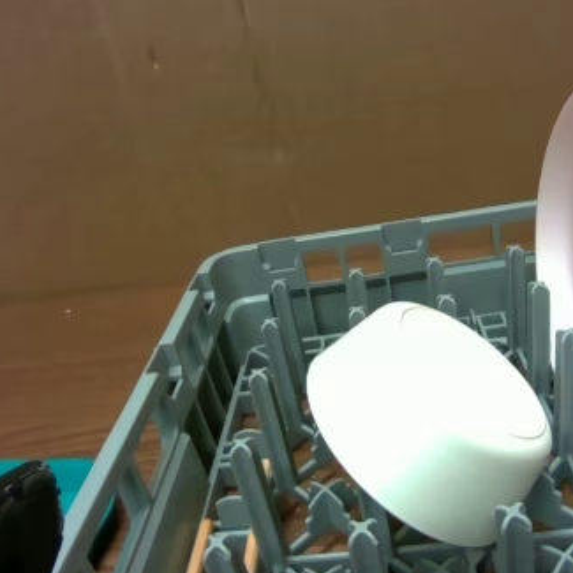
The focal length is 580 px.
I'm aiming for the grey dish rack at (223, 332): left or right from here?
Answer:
Left, that's it.
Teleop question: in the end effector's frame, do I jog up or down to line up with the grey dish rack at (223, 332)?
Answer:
Shift down.
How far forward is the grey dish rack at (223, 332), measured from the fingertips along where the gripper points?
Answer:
Something like 297 mm.
